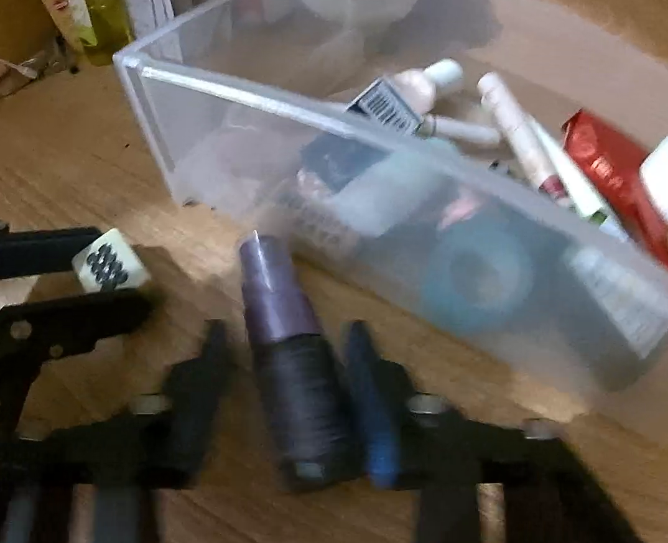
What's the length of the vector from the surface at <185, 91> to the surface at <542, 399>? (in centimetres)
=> about 15.8 centimetres
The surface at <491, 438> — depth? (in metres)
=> about 0.074 metres
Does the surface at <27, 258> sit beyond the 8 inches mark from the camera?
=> no
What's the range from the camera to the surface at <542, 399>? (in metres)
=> about 0.121 metres
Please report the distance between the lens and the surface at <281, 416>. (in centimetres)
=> about 9.9 centimetres
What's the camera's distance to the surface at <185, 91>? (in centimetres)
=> about 9.6 centimetres
